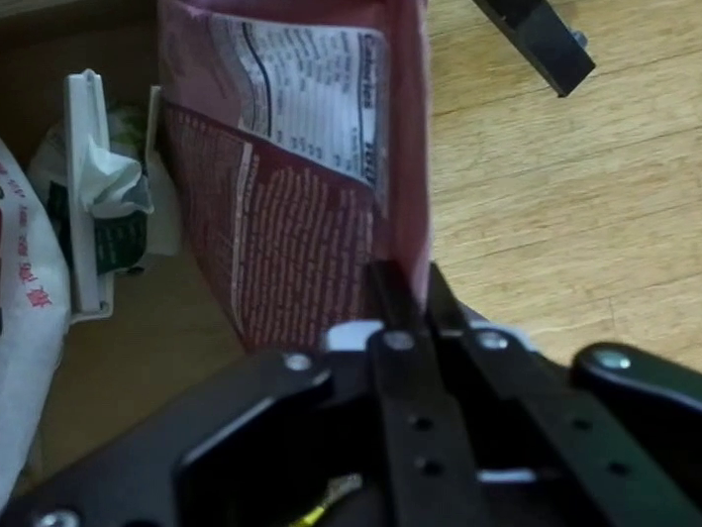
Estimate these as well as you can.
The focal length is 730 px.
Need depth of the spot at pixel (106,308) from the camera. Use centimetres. 30 centimetres
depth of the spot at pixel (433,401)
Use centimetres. 11 centimetres
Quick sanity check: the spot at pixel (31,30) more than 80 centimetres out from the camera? nope
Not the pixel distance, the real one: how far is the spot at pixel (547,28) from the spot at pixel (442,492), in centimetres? 118 centimetres
